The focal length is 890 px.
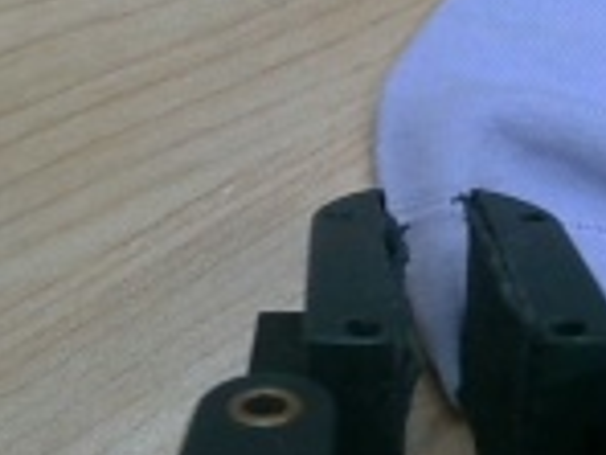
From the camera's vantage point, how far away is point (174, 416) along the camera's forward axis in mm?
105

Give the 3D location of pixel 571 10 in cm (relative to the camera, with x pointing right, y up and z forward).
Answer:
(4.0, 3.2, 12.9)

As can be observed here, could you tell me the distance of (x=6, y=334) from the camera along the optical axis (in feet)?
0.355

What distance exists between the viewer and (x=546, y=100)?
0.112m

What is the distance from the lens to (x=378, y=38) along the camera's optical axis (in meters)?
0.136

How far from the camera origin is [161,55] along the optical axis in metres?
0.131

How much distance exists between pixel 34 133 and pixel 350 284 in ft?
0.201

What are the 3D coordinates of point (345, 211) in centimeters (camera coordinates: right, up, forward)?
(0.5, 0.2, 9.5)

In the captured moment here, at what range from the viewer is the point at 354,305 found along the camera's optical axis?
77 millimetres

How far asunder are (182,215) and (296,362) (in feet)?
0.143

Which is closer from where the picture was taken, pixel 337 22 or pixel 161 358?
pixel 161 358

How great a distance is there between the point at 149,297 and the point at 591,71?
6.6 centimetres

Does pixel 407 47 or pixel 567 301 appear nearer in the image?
pixel 567 301

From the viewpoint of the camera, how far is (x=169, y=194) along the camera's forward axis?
120 millimetres

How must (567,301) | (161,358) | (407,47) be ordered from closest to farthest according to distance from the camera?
(567,301) → (161,358) → (407,47)

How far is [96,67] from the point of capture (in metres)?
0.129

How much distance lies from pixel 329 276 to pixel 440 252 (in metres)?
0.021

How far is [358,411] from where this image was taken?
74 millimetres

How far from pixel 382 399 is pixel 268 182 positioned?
0.054 m

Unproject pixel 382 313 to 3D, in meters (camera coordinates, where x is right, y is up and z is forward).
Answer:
(0.007, -0.007, 0.076)

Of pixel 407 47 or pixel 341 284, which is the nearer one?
pixel 341 284

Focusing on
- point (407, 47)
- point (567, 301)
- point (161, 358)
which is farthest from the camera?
point (407, 47)
